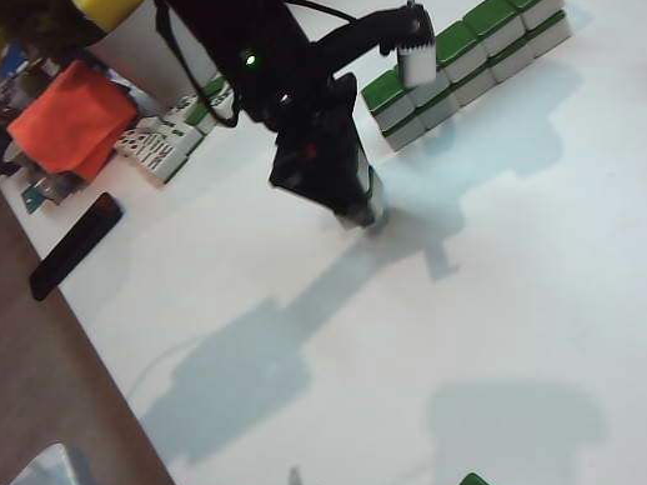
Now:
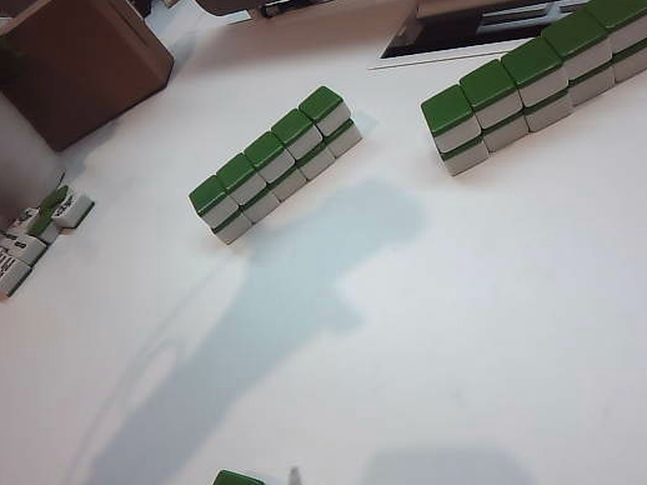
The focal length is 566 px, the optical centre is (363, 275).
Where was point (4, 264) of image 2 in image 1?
[162, 151]
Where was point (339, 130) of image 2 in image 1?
[546, 23]
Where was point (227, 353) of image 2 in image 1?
[394, 270]
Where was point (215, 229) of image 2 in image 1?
[385, 132]
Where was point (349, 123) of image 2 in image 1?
[559, 15]
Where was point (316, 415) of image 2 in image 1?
[501, 355]
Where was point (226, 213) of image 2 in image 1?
[400, 114]
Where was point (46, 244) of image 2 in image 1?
[203, 134]
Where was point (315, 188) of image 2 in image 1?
[505, 92]
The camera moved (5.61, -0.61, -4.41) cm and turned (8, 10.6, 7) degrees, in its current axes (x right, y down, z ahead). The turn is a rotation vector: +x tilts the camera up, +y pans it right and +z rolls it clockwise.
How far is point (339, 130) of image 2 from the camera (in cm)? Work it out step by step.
Match in image 1: (546, 23)
Lens distortion: small
With the camera's turn undone = (546, 23) rotated by (-8, -10.6, -7) degrees = (405, 107)
Parallax in x = 405 − 339 = 66 px
Pixels from centre = 405 − 363 = 42 px
Depth = (focal length × move right − pixels from centre × move ahead) ÷ parallax = (566 × 5.61 − 42 × (-4.41)) ÷ 66 = (3175.26 − (-185.22)) ÷ 66 = 3360.48 ÷ 66 = 50.9 cm
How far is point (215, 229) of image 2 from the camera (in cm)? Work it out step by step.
Match in image 1: (385, 132)
Lens distortion: small
With the camera's turn undone = (385, 132) rotated by (-8, -10.6, -7) degrees = (268, 217)
Parallax in x = 268 − 215 = 53 px
Pixels from centre = 268 − 363 = -95 px
Depth = (focal length × move right − pixels from centre × move ahead) ÷ parallax = (566 × 5.61 − (-95) × (-4.41)) ÷ 53 = (3175.26 − 418.95) ÷ 53 = 2756.31 ÷ 53 = 52.0 cm
